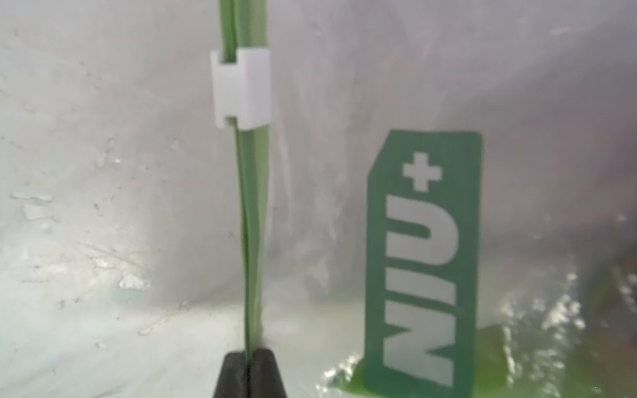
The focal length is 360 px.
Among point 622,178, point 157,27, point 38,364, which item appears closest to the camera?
point 157,27

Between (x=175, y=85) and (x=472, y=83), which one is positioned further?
(x=472, y=83)

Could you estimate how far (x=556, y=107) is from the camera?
0.412ft

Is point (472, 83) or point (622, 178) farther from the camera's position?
point (622, 178)

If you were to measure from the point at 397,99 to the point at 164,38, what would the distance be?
6.9cm

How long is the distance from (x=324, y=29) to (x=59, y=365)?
0.131 meters

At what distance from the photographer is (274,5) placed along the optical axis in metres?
0.093

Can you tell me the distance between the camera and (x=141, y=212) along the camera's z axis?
0.101 metres

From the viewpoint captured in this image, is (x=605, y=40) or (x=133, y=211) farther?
(x=605, y=40)

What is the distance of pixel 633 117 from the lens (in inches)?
5.27

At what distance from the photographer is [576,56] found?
0.122 metres

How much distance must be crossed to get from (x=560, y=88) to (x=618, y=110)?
22 mm

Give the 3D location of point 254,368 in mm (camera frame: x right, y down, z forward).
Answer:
(-16, 37, 86)

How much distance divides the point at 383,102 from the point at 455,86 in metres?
0.022

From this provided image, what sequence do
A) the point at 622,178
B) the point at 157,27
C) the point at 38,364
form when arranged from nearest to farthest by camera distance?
the point at 157,27, the point at 38,364, the point at 622,178

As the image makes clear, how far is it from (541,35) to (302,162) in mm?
77

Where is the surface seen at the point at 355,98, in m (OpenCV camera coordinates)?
(0.010, -0.028, 0.108)

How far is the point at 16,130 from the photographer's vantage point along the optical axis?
8.4cm

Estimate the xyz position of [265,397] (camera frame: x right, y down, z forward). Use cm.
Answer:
(-1.2, 3.9, 7.8)

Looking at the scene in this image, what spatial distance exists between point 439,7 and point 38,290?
0.472 feet

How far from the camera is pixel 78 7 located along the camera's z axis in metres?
0.079

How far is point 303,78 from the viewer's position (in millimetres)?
102

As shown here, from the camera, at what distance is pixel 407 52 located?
4.23 inches
